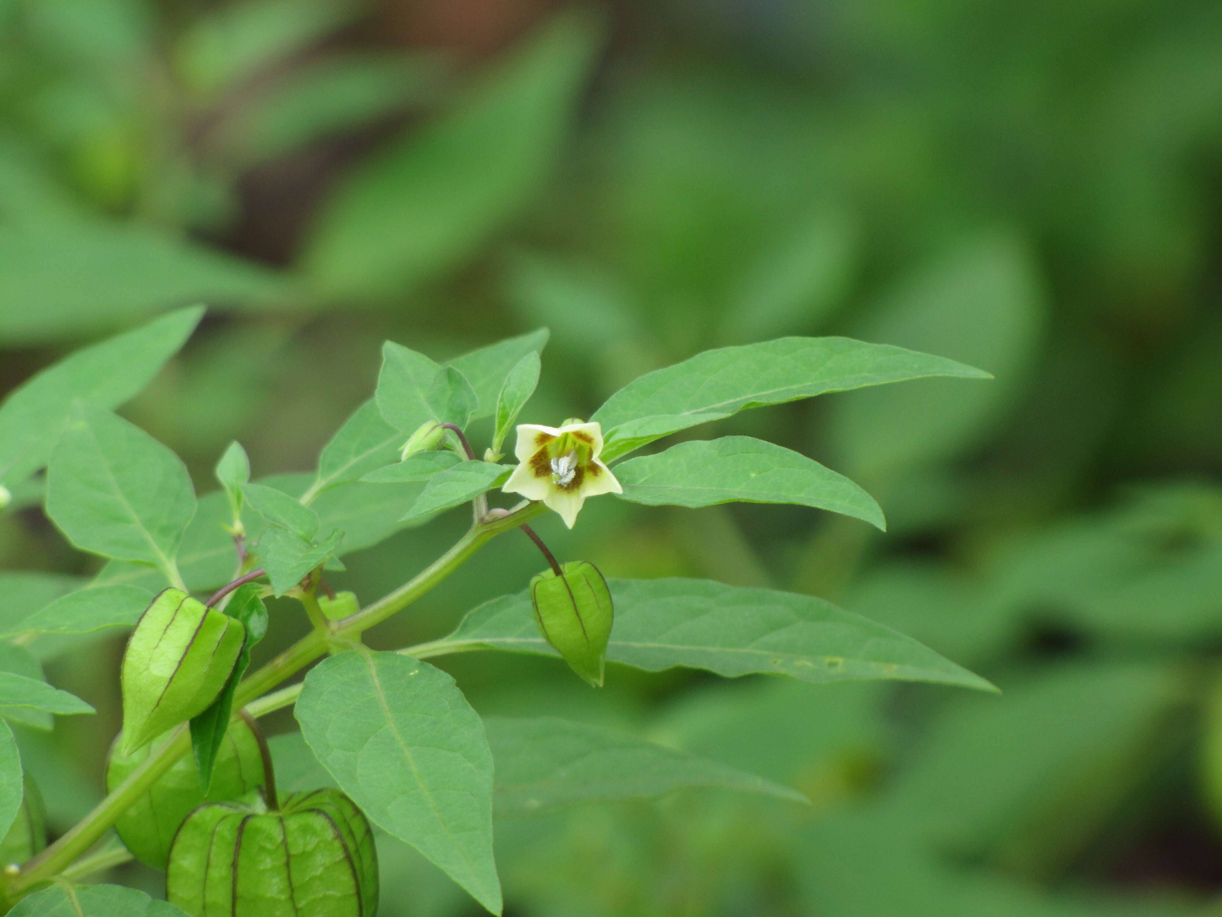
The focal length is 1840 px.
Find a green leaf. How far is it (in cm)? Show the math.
Position in the image: (724, 632)
Opposite edges: (421, 647), (988, 686)
Size in the image = √((988 - 421)² + (686 - 647)²) = 568 px
True size ≈ 8.1 cm
Depth = focal length · true size / size in the image = 1840 · 8.1 / 568 = 26.2 cm
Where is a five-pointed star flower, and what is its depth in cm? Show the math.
Position in the image: (561, 467)
Opposite edges: (515, 453), (622, 488)
Size in the image = √((622 - 515)² + (488 - 453)²) = 113 px
True size ≈ 1.4 cm
Depth = focal length · true size / size in the image = 1840 · 1.4 / 113 = 22.8 cm
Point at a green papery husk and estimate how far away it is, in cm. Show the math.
Position in the image: (175, 664)
Opposite edges: (126, 751), (207, 607)
Size in the image = √((207 - 126)² + (751 - 607)²) = 165 px
True size ≈ 2.1 cm
Depth = focal length · true size / size in the image = 1840 · 2.1 / 165 = 23.4 cm
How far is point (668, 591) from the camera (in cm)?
26.6
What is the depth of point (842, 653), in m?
0.256
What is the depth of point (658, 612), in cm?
26.5
